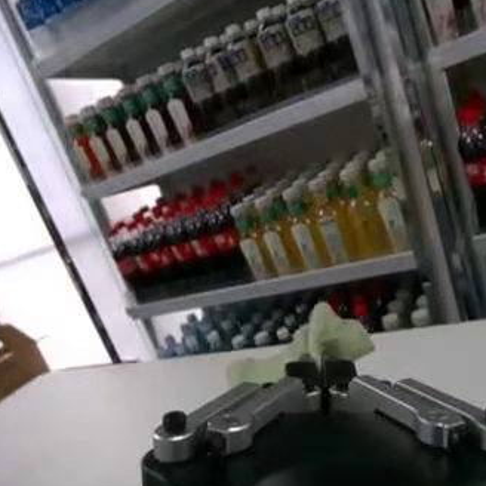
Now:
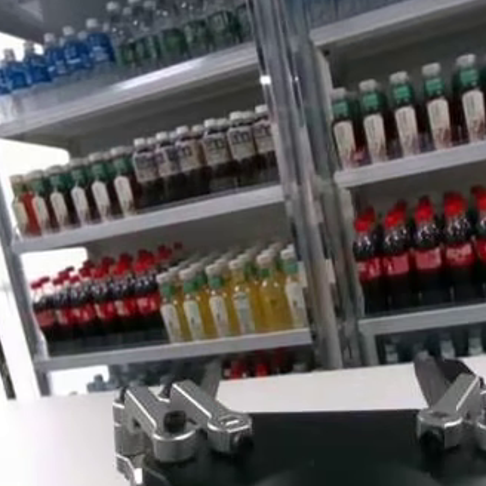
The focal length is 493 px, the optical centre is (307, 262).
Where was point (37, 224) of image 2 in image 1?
[100, 167]
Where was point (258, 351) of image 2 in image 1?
[354, 282]
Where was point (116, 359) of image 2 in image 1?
[205, 300]
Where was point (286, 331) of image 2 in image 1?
[384, 256]
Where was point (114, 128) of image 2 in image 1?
[165, 44]
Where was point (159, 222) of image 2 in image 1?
[225, 146]
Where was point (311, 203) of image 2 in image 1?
[401, 96]
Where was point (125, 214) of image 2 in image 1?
[185, 142]
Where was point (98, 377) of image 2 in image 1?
[192, 317]
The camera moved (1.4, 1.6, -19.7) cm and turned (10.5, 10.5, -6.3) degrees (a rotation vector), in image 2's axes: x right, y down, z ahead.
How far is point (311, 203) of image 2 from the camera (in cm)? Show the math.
Same point in image 1: (401, 96)
Lens distortion: small
Corrected for the turn = (401, 96) rotated by (-10.5, -10.5, 6.3) degrees = (319, 200)
Disparity in x = 319 − 311 = 8 px, too small to triangulate
Depth by eye ≈ 110.3 cm
